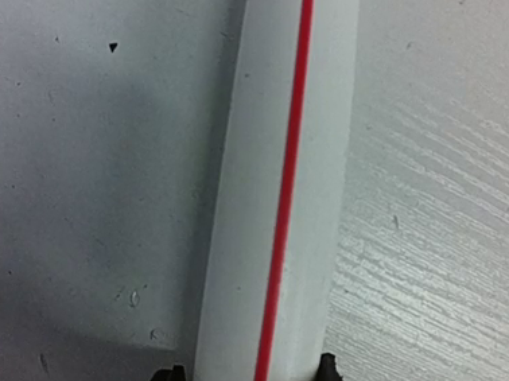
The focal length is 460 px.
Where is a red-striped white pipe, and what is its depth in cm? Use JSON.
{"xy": [271, 261], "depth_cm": 9.7}
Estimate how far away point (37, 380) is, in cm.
9.6
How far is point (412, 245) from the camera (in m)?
0.104
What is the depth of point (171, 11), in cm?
11.2
